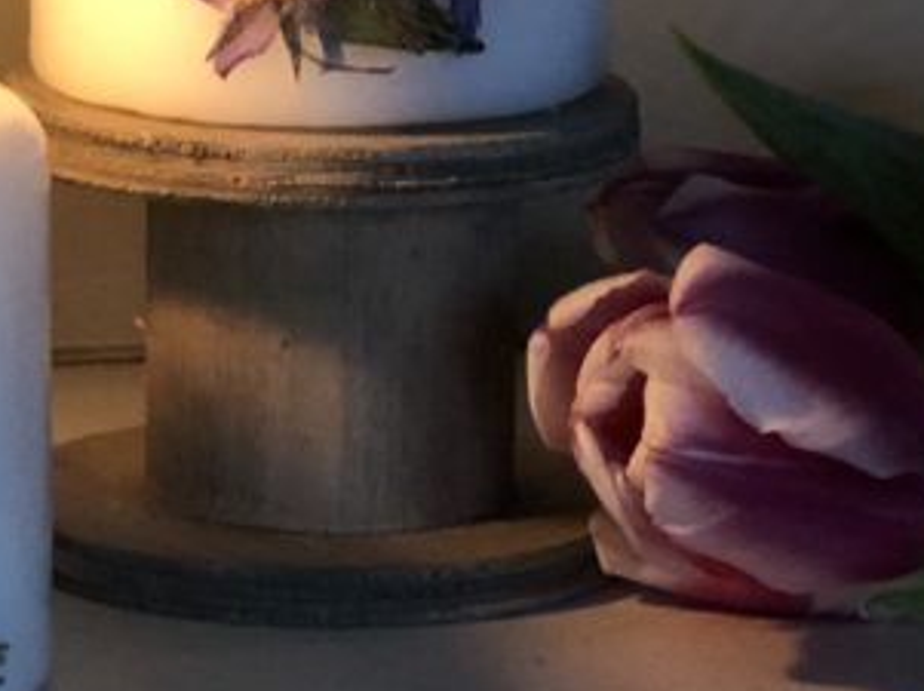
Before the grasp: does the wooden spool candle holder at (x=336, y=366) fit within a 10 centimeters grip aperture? yes
